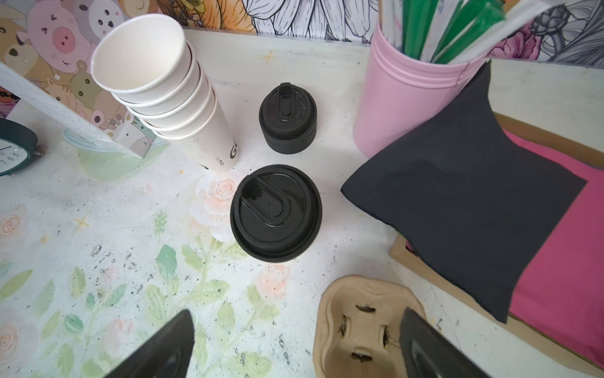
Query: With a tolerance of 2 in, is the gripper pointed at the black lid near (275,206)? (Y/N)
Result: Y
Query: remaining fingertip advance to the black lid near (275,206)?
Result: Something like 4.0 in.
